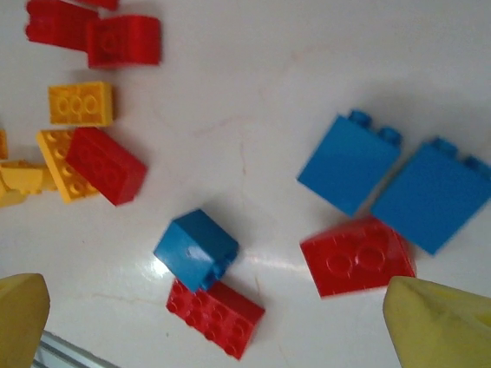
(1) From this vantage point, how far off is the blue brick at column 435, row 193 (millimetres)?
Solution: The depth is 142 mm.
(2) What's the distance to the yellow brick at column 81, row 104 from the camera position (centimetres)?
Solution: I'd estimate 25.9 cm.
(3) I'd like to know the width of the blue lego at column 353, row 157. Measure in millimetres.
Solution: My estimate is 31 mm.
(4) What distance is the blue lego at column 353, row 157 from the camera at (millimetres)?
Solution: About 156 mm.
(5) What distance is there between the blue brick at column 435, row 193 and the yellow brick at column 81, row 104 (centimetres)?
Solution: 23.4 cm or so.
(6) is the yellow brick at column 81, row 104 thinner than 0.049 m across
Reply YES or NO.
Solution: YES.
